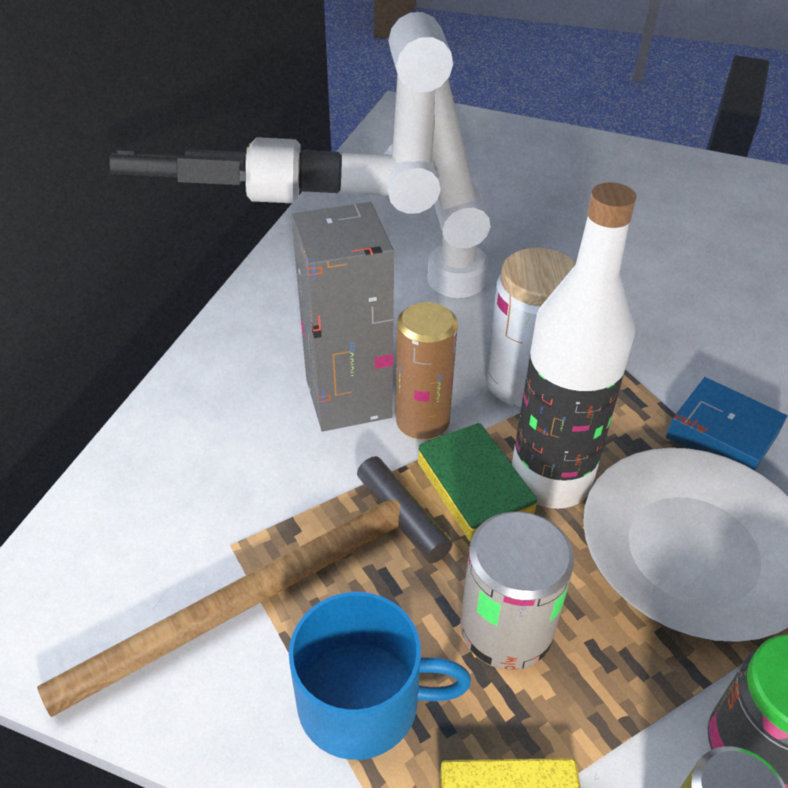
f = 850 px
**From where this photo was taken, how far away is pixel (406, 377)?**
766 mm.

**In this picture, how far from the camera is pixel (689, 94)?**
3363 mm.

**Check which of pixel (436, 224) and pixel (739, 441) is farther from the camera.**
Pixel (436, 224).

**How far are the hammer at (255, 588) and the plate at (693, 542) from each other?**
374 mm.

